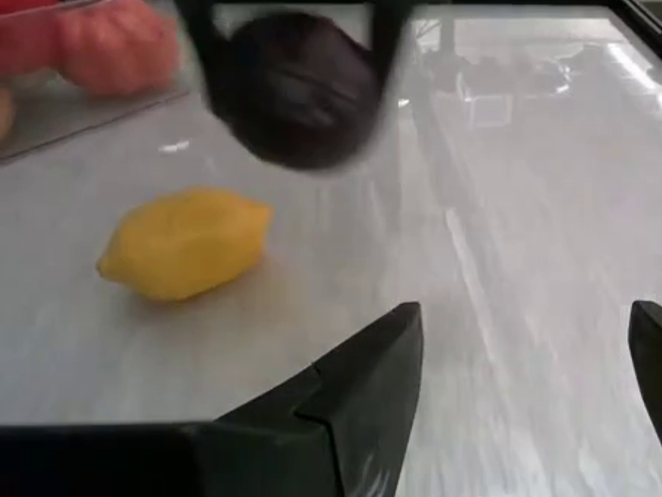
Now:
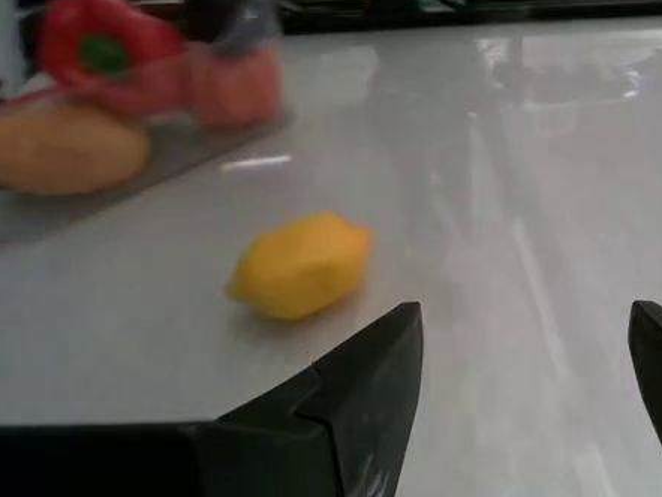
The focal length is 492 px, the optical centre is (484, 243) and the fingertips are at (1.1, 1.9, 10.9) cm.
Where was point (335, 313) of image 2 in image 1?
[223, 294]
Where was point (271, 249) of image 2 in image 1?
[151, 223]
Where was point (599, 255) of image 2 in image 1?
[531, 245]
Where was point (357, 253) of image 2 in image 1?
[254, 230]
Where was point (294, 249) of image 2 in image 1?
[178, 223]
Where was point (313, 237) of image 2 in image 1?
[202, 211]
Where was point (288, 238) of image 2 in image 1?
[171, 212]
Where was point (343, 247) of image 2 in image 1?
[238, 223]
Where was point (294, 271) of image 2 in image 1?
[179, 248]
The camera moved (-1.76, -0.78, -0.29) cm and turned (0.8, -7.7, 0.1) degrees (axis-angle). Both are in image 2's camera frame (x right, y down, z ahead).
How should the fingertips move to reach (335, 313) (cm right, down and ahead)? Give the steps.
In image 1: (223, 294)
Lens distortion: small, but the shift is too small to rely on once the turn is undone
Estimated depth ~ 27.4 cm
Right of the camera = (x - centre x) * depth / focal length = (335 - 484) * 27.4 / 492 = -8.3 cm
Down from the camera = (y - centre y) * depth / focal length = (313 - 243) * 27.4 / 492 = 3.9 cm
From the fingertips = (right, down, depth) - fingertips = (-8.3, 3.9, 27.4) - (1.1, 1.9, 10.9) = (-9.4, 2.0, 16.5) cm
Between the fingers? no
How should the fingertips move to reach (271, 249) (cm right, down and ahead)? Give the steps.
In image 1: (151, 223)
Lens distortion: small, but the shift is too small to rely on once the turn is undone
Estimated depth ~ 24.5 cm
Right of the camera = (x - centre x) * depth / focal length = (271 - 484) * 24.5 / 492 = -10.6 cm
Down from the camera = (y - centre y) * depth / focal length = (249 - 243) * 24.5 / 492 = 0.3 cm
From the fingertips = (right, down, depth) - fingertips = (-10.6, 0.3, 24.5) - (1.1, 1.9, 10.9) = (-11.7, -1.6, 13.6) cm
Between the fingers? no
